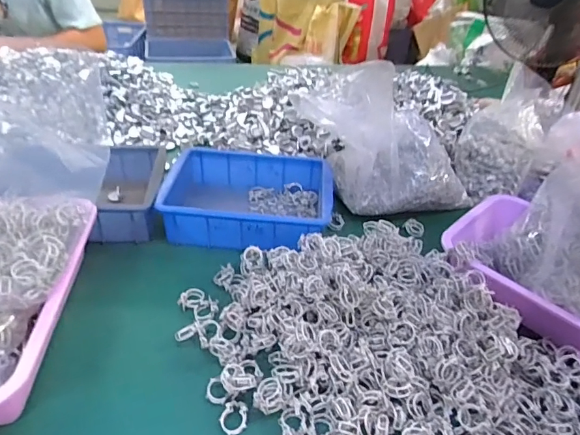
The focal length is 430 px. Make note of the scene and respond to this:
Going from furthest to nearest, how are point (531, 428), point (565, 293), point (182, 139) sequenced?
point (182, 139) > point (565, 293) > point (531, 428)

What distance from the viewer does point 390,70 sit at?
63.7cm

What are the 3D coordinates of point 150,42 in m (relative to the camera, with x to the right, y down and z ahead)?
(-0.833, -1.047, 2.570)

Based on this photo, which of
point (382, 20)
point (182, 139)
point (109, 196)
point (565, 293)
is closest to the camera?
point (565, 293)

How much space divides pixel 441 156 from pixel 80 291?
0.57 metres

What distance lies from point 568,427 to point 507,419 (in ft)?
0.21

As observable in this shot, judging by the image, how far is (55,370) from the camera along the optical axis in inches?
18.31

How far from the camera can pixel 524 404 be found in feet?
1.41

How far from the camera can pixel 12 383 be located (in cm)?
37.9

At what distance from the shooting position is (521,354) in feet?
1.49

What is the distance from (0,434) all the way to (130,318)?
0.16m

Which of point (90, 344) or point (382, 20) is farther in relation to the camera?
point (382, 20)

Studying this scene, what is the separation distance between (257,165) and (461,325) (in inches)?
16.00

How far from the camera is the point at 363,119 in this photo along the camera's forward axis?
0.69m

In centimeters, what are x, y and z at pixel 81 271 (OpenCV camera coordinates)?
(-28.4, 7.3, 58.7)

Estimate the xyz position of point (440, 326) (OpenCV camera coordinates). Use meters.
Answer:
(0.164, 0.119, 0.470)

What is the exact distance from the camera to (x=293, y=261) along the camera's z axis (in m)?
0.54

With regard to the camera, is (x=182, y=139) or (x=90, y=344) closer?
(x=90, y=344)

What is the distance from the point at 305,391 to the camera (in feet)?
1.43

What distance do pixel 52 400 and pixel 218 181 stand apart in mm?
404

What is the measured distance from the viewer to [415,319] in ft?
1.57

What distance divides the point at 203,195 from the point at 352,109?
0.946 feet

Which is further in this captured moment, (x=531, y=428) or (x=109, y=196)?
(x=109, y=196)
